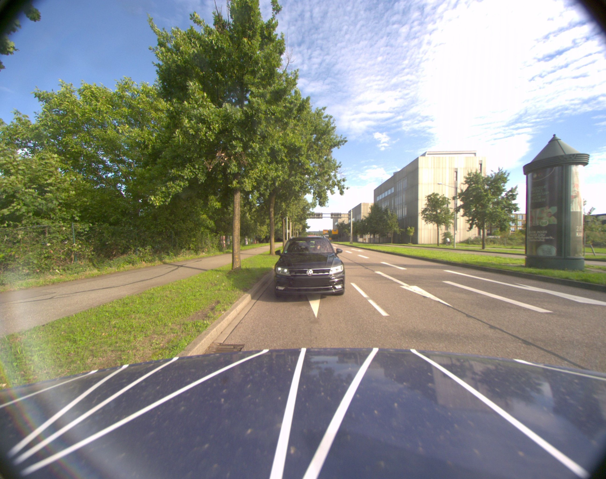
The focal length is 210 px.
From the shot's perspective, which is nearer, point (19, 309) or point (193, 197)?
point (19, 309)

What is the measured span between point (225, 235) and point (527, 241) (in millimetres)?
23404

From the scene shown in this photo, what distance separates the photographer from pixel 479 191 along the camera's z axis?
26.7 metres

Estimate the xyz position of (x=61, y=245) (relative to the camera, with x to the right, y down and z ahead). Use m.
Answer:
(-8.43, 0.14, 7.40)

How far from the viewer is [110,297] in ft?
18.9

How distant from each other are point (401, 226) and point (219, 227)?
163 ft

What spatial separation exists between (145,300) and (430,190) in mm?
65396

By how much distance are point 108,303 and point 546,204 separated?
1493 cm

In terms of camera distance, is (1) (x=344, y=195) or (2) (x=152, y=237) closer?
(2) (x=152, y=237)

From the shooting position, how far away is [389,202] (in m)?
77.3

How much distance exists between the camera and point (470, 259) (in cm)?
1254

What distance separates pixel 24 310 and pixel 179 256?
901 cm

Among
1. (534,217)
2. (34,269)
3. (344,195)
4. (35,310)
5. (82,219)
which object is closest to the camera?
(35,310)

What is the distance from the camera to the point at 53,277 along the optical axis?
22.1 feet

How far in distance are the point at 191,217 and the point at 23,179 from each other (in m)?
7.05

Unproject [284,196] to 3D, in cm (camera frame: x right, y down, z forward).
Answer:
(-189, -429, 2022)

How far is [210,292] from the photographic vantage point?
21.0 feet

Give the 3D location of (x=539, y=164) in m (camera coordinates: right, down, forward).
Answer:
(9.25, -3.05, 8.35)

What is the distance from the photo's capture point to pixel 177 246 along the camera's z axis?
1321cm

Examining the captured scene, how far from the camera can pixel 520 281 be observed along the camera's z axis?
7.39 metres

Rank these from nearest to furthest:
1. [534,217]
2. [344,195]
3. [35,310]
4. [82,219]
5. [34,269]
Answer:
[35,310]
[34,269]
[534,217]
[82,219]
[344,195]

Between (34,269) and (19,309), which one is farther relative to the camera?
(34,269)

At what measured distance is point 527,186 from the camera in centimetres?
912
